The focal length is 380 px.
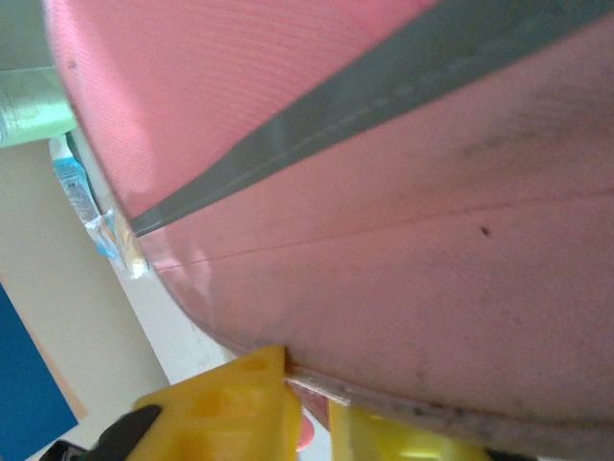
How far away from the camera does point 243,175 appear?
10.5 centimetres

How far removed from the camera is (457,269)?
0.206ft

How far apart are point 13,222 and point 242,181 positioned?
0.605 metres

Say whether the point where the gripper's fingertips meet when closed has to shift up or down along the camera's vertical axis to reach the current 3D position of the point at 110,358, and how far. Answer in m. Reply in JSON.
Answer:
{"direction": "down", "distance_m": 0.176}

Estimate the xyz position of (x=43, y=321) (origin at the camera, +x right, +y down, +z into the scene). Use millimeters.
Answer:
(-393, 136, 560)

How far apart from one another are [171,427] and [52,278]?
0.632 meters

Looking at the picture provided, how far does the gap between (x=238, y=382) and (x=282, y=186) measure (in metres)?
0.046

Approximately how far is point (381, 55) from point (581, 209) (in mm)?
43

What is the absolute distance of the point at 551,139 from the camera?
5.4 centimetres

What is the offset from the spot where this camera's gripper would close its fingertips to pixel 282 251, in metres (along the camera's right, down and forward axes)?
(-0.007, -0.028, 0.003)

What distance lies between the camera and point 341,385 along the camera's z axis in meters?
0.073

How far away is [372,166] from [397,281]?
23 millimetres

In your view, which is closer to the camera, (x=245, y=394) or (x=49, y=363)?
(x=245, y=394)

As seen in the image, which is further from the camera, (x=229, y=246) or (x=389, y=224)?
(x=229, y=246)

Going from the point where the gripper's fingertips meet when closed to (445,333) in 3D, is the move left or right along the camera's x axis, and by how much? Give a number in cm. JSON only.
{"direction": "right", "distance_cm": 2.3}

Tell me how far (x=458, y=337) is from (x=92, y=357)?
2.205 ft

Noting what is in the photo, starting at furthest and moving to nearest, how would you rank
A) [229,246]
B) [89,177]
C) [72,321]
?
[72,321] > [89,177] > [229,246]

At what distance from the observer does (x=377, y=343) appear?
73 mm

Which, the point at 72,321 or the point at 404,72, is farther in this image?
the point at 72,321

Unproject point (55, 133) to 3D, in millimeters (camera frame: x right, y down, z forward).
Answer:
(-286, -111, 427)

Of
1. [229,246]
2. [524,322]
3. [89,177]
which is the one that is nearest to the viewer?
[524,322]

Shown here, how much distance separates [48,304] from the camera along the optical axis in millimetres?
565

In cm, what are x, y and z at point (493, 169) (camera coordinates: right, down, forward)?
(3.0, -1.0, 5.9)

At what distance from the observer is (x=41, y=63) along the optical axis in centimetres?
34.9

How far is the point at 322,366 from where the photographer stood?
82 mm

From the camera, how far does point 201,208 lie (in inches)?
4.89

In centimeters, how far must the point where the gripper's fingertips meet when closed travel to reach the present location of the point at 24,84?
39.7
